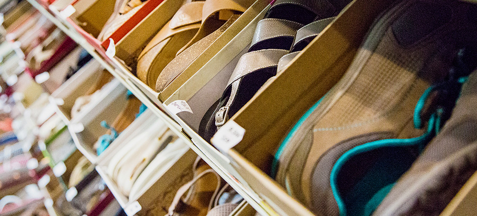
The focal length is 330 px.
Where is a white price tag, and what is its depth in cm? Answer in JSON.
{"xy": [228, 136], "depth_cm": 40.4}
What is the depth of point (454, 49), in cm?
45.0
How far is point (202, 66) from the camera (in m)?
0.570
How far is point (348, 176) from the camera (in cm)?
47.2
